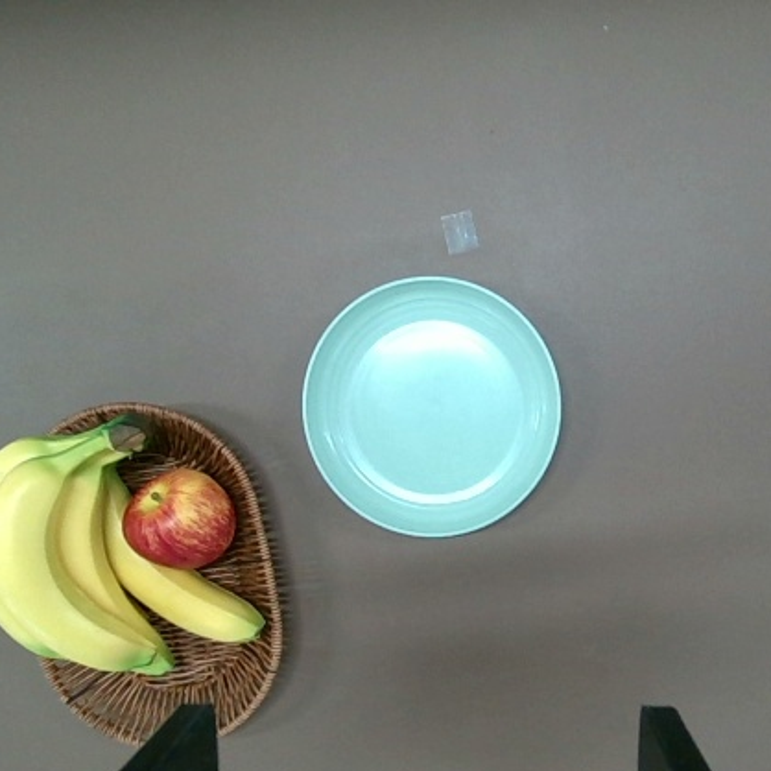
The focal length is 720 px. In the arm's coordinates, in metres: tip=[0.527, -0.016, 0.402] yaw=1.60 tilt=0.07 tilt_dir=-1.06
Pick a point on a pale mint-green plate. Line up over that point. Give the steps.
Pale mint-green plate: pixel (430, 391)
Where the gripper would land: (493, 469)
Gap right in the image ≈ -0.049 m
Gap up in the image ≈ 0.060 m
Image right, in the arm's axes = (cos(yaw), sin(yaw)) = (cos(1.60), sin(1.60)) = (-0.029, 1.000)
Image up, in the arm's axes = (-sin(yaw), cos(yaw)) = (-1.000, -0.029)
Move = gap right × image right + gap up × image up = -0.049 × (-0.029, 1.000) + 0.060 × (-1.000, -0.029) = (-0.059, -0.051) m
Target = tip + move = (0.527, -0.016) + (-0.059, -0.051) = (0.468, -0.067) m
Length of the move = √((-0.059)² + (-0.051)²) = 0.078 m
Already lined up (within 0.02 m)? 0.078 ≥ 0.02, so no
